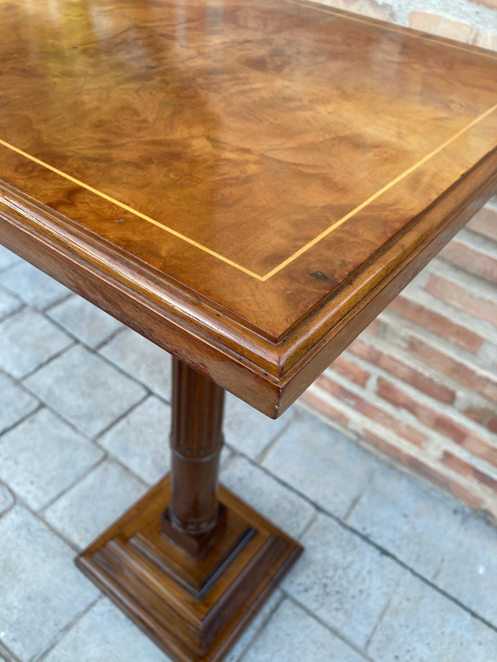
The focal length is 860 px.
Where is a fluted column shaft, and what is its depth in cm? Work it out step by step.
Position in the image: (195, 449)
Edge pixels: (194, 370), (194, 534)
Apparent size = 534 − 370 = 164 px
Physical size ≈ 26.0 cm
Depth = focal length × physical size ÷ apparent size = 860 × 26.0 ÷ 164 = 136.3 cm
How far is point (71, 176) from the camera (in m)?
0.999
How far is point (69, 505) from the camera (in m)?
1.608
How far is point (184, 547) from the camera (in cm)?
147.9
